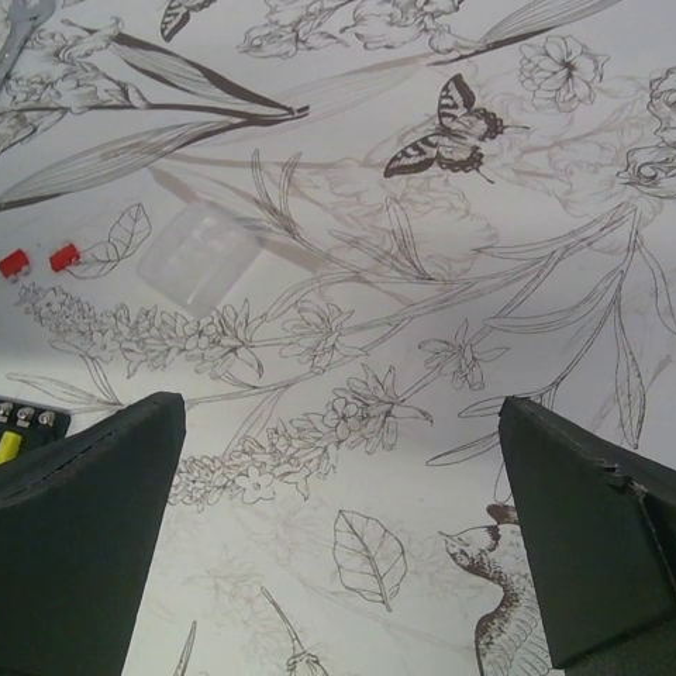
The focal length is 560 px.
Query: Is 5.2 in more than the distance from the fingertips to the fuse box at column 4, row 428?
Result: Nope
